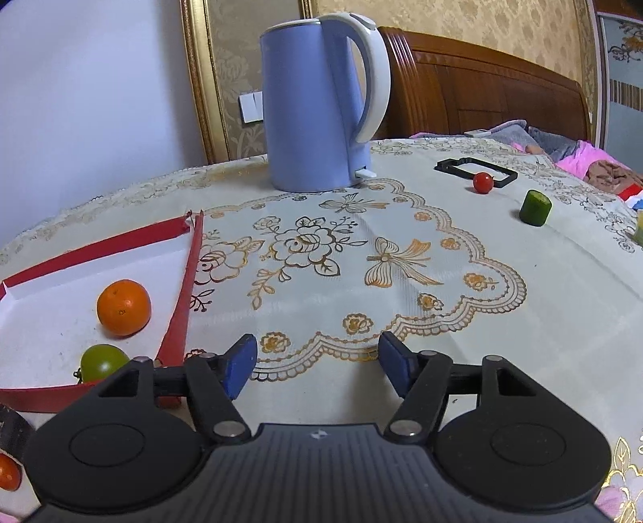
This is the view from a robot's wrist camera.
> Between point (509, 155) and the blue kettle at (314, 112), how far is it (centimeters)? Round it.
42 cm.
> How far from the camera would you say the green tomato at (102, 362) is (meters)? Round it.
0.14 m.
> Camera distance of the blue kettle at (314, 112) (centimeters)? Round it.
33 cm.
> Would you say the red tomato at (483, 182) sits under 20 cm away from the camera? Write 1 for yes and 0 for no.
0
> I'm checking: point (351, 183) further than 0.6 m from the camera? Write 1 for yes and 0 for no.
0
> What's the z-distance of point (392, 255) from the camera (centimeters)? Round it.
24 cm.
